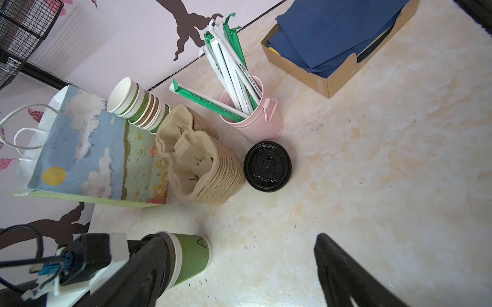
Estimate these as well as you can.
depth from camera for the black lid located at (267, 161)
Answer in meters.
0.341
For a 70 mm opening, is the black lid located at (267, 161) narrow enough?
No.
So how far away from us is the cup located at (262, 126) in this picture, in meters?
0.318
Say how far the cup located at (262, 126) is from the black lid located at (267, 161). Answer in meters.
0.069
